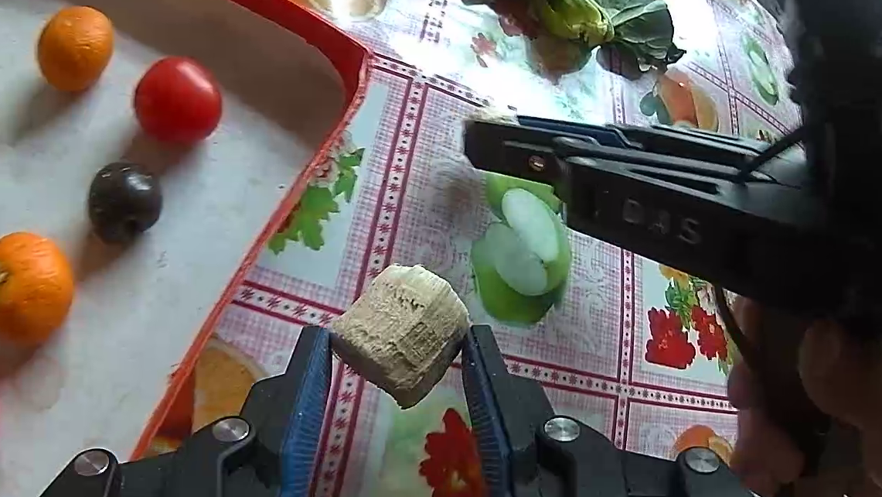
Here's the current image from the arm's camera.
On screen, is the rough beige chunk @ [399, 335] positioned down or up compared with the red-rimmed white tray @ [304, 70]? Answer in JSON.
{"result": "down"}

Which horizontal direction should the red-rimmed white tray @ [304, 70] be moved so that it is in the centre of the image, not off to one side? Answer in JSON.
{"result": "right"}

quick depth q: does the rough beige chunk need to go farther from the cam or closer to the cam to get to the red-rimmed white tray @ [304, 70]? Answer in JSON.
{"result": "farther"}

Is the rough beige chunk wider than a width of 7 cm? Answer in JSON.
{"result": false}

